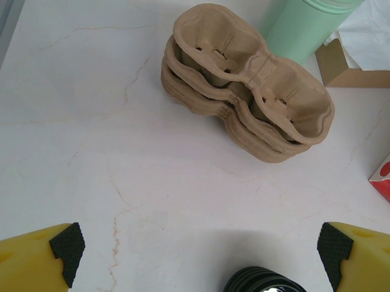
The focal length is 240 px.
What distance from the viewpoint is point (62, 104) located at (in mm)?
341

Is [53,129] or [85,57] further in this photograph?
[85,57]

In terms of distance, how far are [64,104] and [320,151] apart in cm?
39.8

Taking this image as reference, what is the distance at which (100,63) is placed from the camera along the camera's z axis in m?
0.369

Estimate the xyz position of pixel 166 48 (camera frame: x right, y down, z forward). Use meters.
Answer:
(-0.033, -0.114, 0.279)

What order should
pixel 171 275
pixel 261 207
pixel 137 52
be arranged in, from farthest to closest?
pixel 137 52 → pixel 261 207 → pixel 171 275

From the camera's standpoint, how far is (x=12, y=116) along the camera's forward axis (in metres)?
0.327

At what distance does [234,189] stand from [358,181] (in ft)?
0.675

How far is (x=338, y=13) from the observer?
0.957 ft

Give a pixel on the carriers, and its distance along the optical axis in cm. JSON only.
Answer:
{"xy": [249, 103], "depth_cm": 27.8}

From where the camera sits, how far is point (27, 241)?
7.5cm

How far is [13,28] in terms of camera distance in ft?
1.216

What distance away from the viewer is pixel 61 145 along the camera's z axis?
325 mm

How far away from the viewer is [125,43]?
38.6 cm

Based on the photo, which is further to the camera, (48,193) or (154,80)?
(154,80)

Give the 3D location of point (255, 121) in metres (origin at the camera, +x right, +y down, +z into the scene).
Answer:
(0.069, -0.027, 0.273)

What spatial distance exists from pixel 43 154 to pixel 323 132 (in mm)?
353

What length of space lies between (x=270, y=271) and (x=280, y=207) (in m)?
0.096
